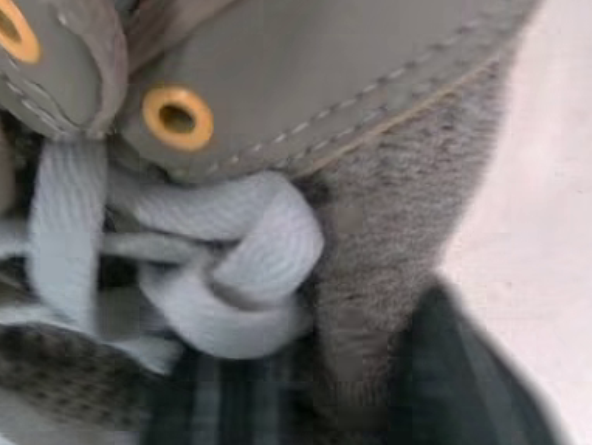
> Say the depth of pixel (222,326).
6.7 centimetres
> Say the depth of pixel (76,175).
6.3 centimetres
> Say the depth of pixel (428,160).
6.5 centimetres
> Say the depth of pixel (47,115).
6.1 centimetres
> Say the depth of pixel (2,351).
7.6 centimetres
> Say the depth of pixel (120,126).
6.2 centimetres
